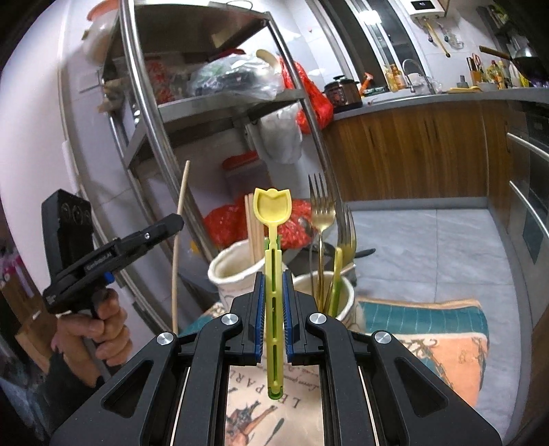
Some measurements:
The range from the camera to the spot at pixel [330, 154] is 152.9 centimeters.
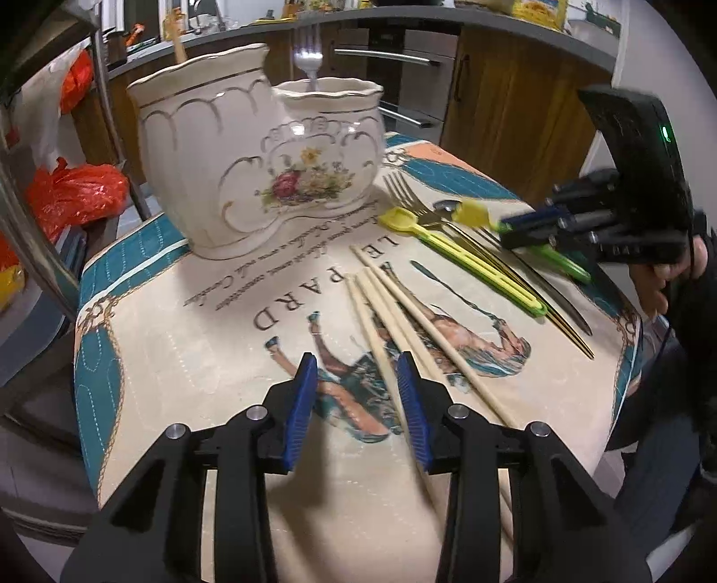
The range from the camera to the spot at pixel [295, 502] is 9.2 centimeters.
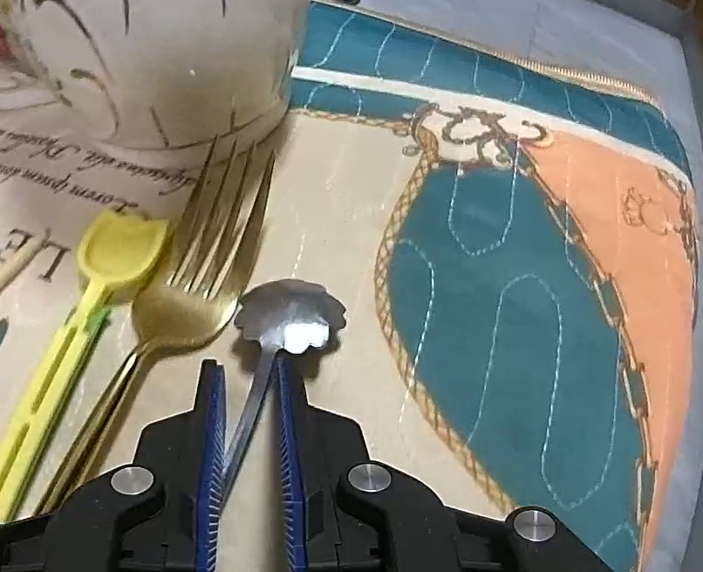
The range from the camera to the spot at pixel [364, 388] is 13.3 centimeters.
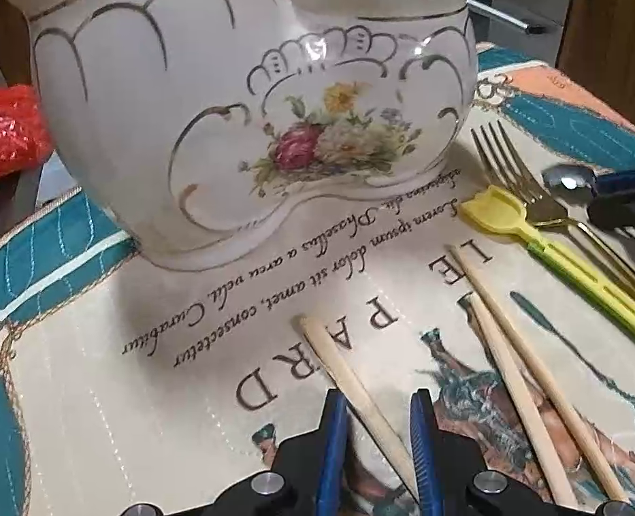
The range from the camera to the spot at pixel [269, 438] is 12.3 centimeters.
